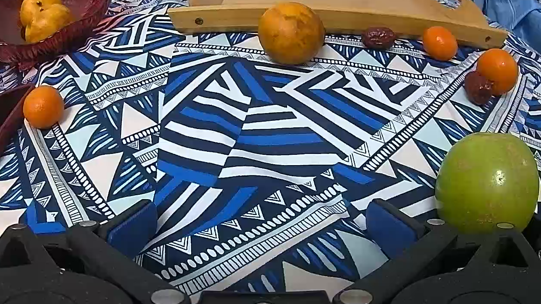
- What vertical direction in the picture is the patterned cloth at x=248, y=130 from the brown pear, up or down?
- Down
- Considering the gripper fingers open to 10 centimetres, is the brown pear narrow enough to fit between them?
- Yes
